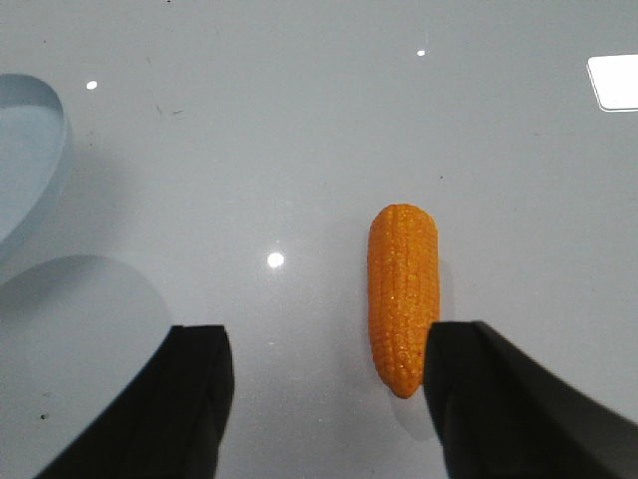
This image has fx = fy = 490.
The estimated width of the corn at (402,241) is 1.8 in.
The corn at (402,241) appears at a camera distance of 13.1 in.
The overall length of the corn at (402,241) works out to 5.1 in.
